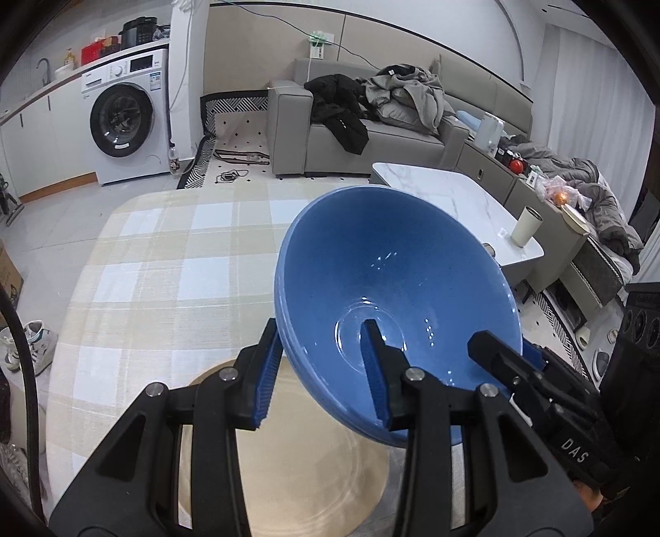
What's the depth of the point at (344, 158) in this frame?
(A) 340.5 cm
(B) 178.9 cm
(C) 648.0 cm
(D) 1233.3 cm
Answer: B
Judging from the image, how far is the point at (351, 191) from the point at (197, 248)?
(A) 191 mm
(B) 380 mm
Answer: B
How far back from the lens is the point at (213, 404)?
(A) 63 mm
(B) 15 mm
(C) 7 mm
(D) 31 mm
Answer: A
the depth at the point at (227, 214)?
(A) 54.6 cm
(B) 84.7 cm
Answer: A
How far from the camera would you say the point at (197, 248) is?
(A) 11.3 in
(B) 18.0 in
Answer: B
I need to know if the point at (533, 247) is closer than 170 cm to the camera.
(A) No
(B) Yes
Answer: B
